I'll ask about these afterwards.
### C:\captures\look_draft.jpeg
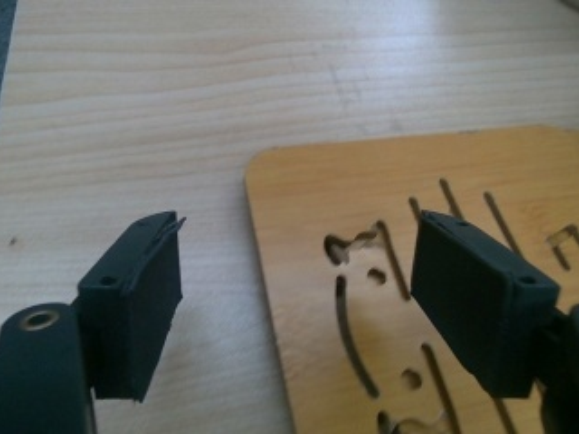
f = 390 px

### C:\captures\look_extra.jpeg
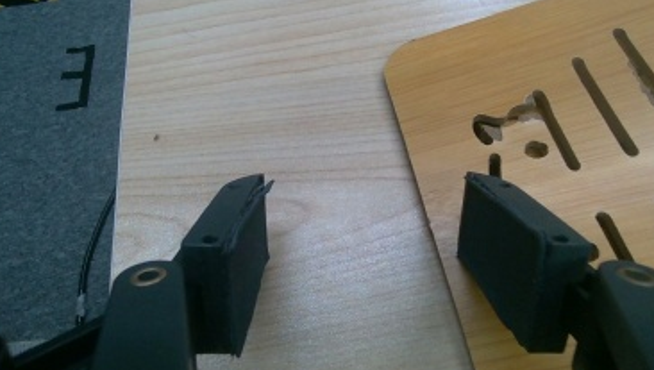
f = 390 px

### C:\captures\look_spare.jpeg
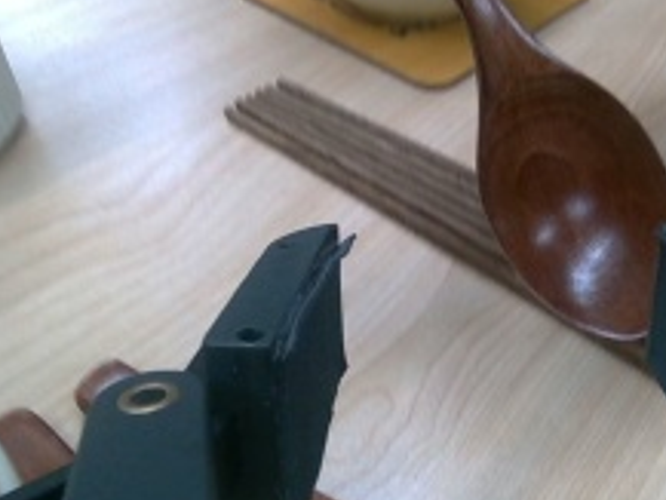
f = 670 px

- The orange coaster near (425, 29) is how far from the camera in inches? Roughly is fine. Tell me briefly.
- 12 inches or so.
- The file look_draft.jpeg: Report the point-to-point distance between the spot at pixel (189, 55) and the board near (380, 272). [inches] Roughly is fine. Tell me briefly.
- About 5 inches apart.
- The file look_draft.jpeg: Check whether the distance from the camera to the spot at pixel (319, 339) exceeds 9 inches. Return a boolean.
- false
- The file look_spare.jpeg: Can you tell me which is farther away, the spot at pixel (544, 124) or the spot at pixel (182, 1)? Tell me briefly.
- The spot at pixel (182, 1), I'd say.
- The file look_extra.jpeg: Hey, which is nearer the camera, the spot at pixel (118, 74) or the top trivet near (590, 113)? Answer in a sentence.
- It's the top trivet near (590, 113).
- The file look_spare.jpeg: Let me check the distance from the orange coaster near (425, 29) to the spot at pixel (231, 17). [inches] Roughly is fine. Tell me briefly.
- Best guess: 4 inches.
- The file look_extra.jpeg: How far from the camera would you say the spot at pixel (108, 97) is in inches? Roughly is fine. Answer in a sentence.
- It's 36 inches away.
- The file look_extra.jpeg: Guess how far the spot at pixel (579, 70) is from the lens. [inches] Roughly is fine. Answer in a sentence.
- It's roughly 4 inches from the lens.
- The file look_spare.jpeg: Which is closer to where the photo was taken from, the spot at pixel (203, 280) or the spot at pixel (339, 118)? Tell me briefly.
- The spot at pixel (203, 280), I think.
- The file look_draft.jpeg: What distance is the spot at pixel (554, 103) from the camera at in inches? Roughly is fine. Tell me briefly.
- Estimated at 8 inches.
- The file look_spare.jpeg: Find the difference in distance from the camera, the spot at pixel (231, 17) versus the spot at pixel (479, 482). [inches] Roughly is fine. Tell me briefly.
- Close to 6 inches.
